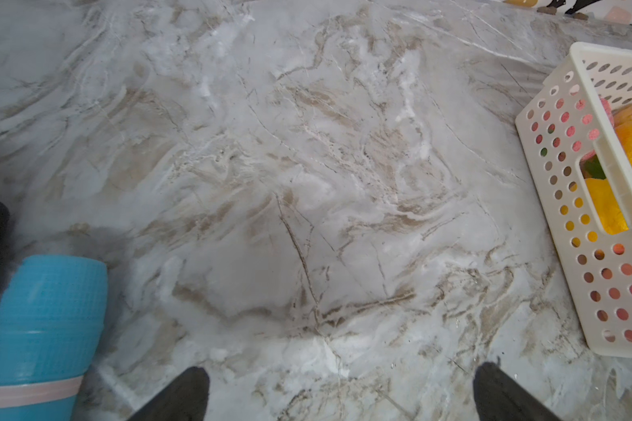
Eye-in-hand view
gripper tip distance to the basket seen at (626,281): 23.6cm.
